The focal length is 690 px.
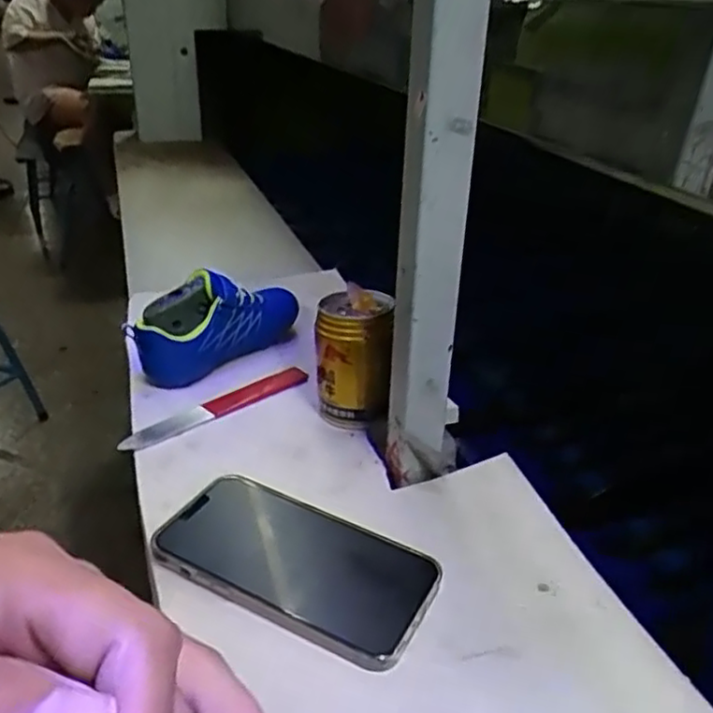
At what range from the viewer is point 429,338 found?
0.424 metres

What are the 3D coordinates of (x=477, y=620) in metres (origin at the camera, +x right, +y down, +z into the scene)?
(0.067, 0.146, 0.379)

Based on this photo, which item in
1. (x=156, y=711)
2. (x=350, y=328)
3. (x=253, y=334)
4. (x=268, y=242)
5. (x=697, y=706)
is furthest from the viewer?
(x=268, y=242)

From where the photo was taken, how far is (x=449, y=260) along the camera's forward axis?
411mm

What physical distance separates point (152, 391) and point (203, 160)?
87.4 cm

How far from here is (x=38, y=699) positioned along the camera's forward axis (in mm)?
153

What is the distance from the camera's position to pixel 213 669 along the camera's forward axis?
0.659 feet

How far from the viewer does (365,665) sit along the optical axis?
350 millimetres

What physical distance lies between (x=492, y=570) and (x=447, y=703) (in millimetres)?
89

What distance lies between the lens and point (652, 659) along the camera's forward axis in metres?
0.361

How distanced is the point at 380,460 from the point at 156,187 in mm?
930

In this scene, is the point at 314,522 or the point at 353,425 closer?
the point at 314,522

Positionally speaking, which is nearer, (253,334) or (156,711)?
(156,711)

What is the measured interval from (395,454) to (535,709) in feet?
0.600

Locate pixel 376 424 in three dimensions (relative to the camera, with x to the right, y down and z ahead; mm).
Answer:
(15, 51, 520)

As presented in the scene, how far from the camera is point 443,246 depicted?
0.401 m

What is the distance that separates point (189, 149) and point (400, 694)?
1.287 m

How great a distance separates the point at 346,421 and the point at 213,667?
1.077 feet

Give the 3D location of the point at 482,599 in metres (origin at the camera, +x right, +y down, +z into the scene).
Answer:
(0.072, 0.138, 0.391)

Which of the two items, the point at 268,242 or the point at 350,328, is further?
the point at 268,242

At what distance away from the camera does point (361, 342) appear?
500mm

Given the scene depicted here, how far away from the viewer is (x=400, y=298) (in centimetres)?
43.4

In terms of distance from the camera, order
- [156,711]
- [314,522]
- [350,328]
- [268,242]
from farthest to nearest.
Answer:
[268,242], [350,328], [314,522], [156,711]
